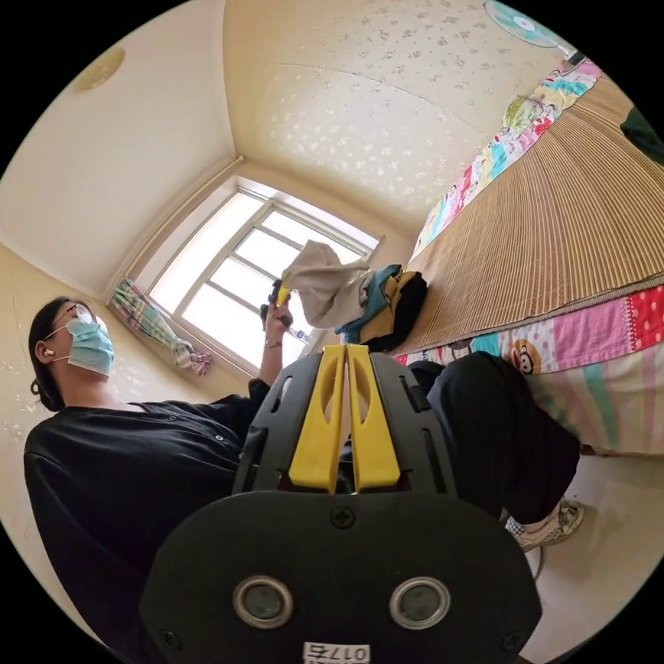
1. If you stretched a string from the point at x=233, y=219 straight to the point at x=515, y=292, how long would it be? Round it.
Roughly 286 centimeters.
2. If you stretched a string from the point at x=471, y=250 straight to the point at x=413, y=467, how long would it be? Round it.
Roughly 76 centimeters.
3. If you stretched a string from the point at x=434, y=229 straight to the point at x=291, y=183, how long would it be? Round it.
Roughly 182 centimeters.
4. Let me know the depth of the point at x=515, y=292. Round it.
It's roughly 31 centimeters from the lens.
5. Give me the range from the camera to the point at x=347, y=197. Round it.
Looks like 218 centimeters.
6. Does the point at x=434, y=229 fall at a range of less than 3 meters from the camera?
yes
